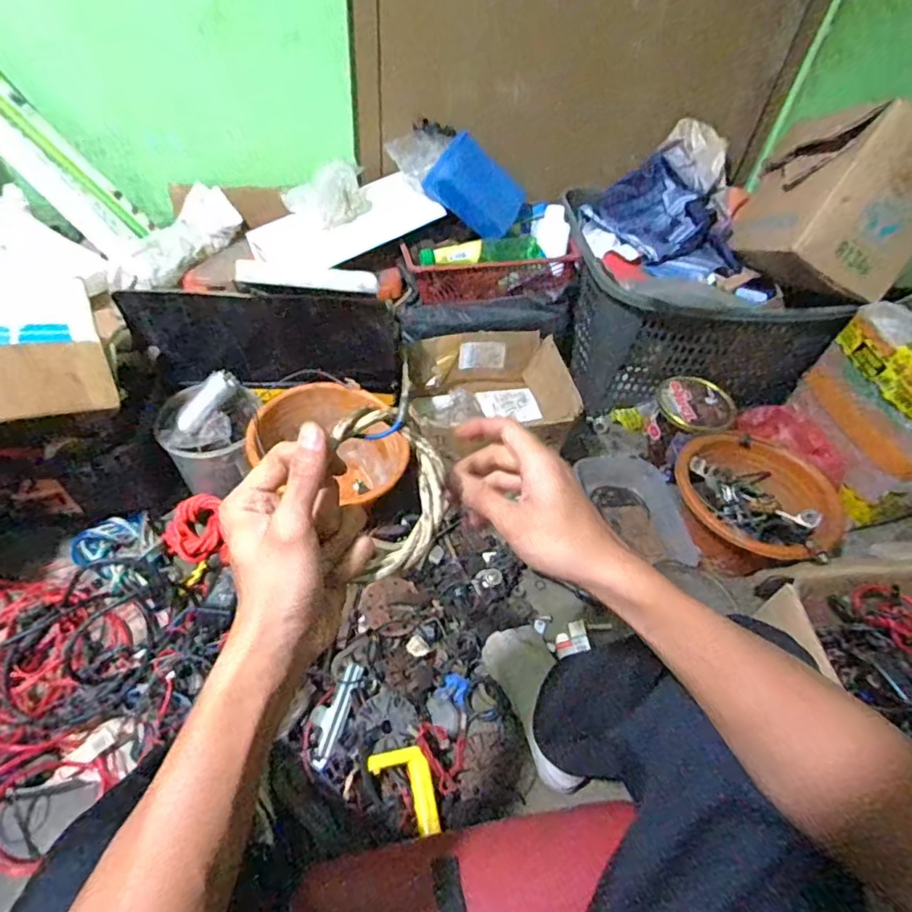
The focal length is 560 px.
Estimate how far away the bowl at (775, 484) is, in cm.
96.7
